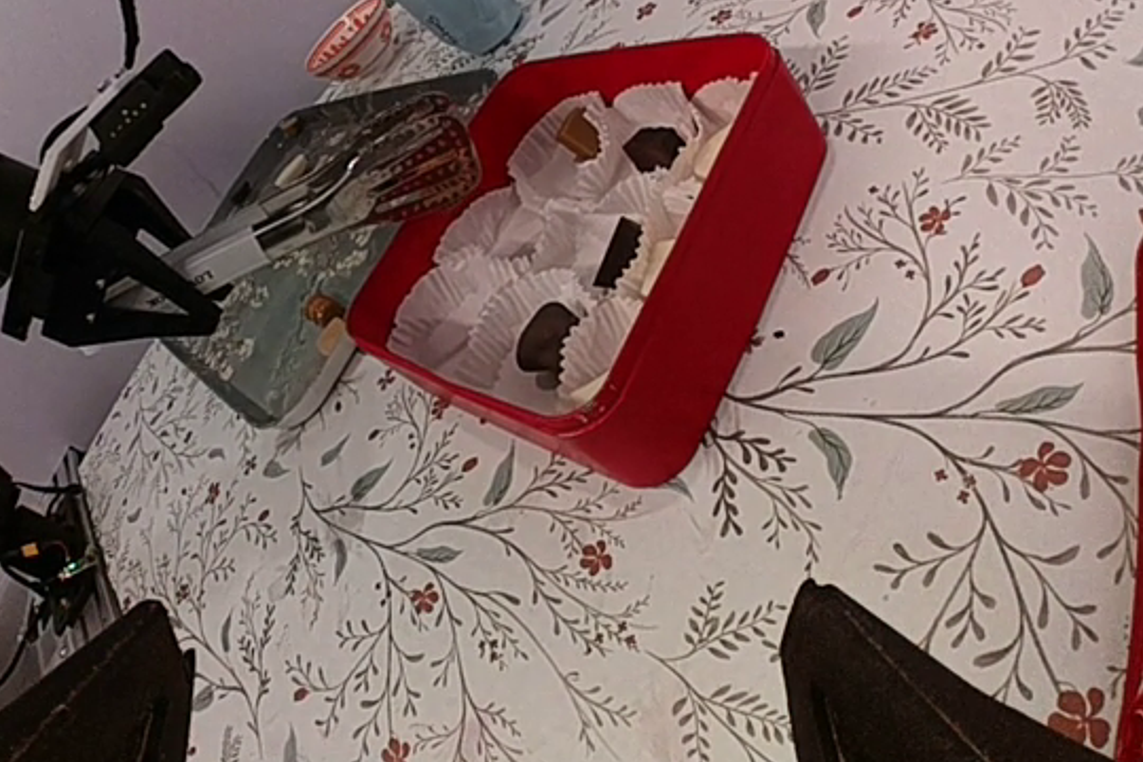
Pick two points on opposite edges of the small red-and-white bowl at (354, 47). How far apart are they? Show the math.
Physical size ≈ 9.2 cm
Edge pixels: (326, 77), (388, 14)
Size in the image = √((388 - 326)² + (77 - 14)²) = 88 px
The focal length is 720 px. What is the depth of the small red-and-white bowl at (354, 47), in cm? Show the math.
Depth = focal length · physical size / size in the image = 720 · 9.2 / 88 = 75.3 cm
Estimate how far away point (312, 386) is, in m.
0.436
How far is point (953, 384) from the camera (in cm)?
19.8
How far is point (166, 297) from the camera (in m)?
0.325
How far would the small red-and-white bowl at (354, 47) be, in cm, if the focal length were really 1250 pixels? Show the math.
Depth = focal length · physical size / size in the image = 1250 · 9.2 / 88 = 130.7 cm
